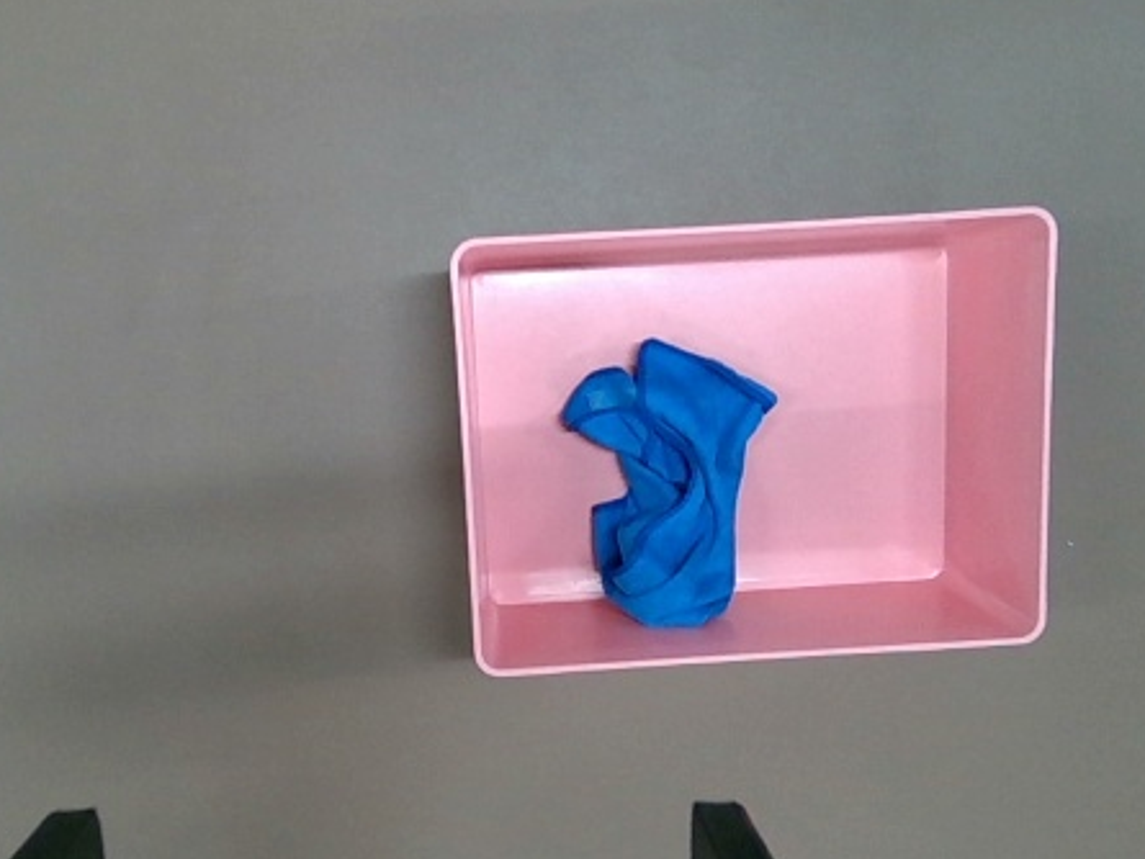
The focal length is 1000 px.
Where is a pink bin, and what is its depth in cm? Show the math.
Position in the image: (896, 330)
Edges: (463, 458), (1049, 426)
Span in pixels = sqrt((1049 - 463)^2 + (458 - 426)^2) = 587 px
Actual span: about 33.5 cm
Distance = focal length * actual span / span in pixels = 1000 * 33.5 / 587 = 57.1 cm
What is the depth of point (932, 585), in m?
0.640
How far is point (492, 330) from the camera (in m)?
0.626
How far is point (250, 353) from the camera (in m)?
0.626
